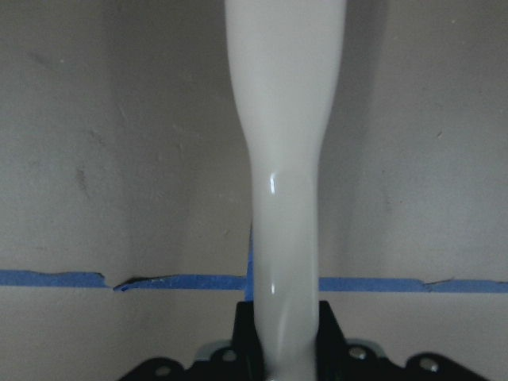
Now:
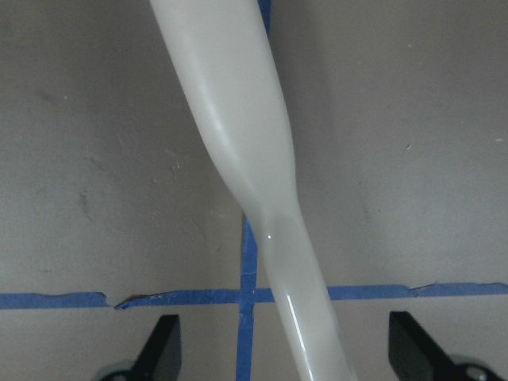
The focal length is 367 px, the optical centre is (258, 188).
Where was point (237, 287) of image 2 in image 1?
[244, 274]
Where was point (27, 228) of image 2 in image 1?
[20, 203]
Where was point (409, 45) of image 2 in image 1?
[454, 19]
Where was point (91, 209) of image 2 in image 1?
[90, 186]
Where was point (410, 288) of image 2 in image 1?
[425, 283]
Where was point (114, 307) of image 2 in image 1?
[113, 288]
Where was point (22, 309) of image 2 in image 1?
[16, 286]
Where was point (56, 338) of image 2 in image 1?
[52, 317]
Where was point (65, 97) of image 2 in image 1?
[61, 60]
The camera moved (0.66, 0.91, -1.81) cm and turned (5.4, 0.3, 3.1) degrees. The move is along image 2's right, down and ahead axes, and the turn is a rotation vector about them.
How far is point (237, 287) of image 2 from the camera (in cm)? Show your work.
Same point in image 1: (244, 274)
Lens distortion: small
Without the rotation = (244, 274) rotated by (-5.4, -0.3, -3.1) degrees = (247, 312)
Shift in y = 312 − 287 = 25 px
Pixels from centre = 312 − 188 = 124 px
Depth = (focal length × move down − pixels from centre × move ahead) / shift = (367 × 0.91 − 124 × (-1.81)) / 25 = (333.97 − (-224.44)) / 25 = 558.41 / 25 = 22.3 cm
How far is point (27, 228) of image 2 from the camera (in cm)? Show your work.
Same point in image 1: (20, 203)
Lens distortion: small
Without the rotation = (20, 203) rotated by (-5.4, -0.3, -3.1) degrees = (17, 251)
Shift in y = 251 − 228 = 23 px
Pixels from centre = 251 − 188 = 63 px
Depth = (focal length × move down − pixels from centre × move ahead) / shift = (367 × 0.91 − 63 × (-1.81)) / 23 = (333.97 − (-114.03)) / 23 = 448 / 23 = 19.5 cm
